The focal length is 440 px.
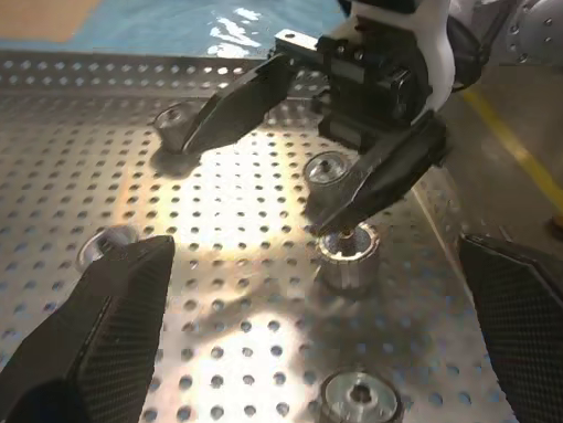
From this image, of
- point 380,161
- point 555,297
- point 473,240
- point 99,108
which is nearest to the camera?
point 555,297

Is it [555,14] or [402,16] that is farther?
[555,14]

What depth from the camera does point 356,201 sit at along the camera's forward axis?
0.183 meters

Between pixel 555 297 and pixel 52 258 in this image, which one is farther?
pixel 52 258

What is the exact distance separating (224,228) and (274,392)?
114 millimetres

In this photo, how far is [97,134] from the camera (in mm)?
352

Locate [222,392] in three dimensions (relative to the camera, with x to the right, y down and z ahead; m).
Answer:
(-0.028, 0.085, 0.202)

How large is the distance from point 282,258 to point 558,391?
0.659 feet

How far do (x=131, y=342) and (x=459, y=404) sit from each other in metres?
0.181

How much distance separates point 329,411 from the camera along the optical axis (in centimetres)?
19.1

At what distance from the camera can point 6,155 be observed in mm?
324

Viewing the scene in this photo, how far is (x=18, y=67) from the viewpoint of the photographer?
40.1 centimetres

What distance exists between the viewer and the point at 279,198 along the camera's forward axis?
310 millimetres

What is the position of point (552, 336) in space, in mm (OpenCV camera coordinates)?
(44, 20, 71)

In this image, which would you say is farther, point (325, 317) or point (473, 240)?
point (325, 317)

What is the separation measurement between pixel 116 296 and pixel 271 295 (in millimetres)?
179

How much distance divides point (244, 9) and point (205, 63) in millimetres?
231

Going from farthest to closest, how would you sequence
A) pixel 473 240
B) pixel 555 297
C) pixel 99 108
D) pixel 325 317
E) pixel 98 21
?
pixel 98 21 → pixel 99 108 → pixel 325 317 → pixel 473 240 → pixel 555 297

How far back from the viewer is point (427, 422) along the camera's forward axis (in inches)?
7.67

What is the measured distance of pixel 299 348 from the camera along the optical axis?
0.222 m

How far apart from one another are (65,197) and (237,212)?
12.0cm

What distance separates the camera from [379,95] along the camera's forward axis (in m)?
0.211

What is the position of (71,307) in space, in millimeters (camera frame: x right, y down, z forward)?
(-34, 16, 69)
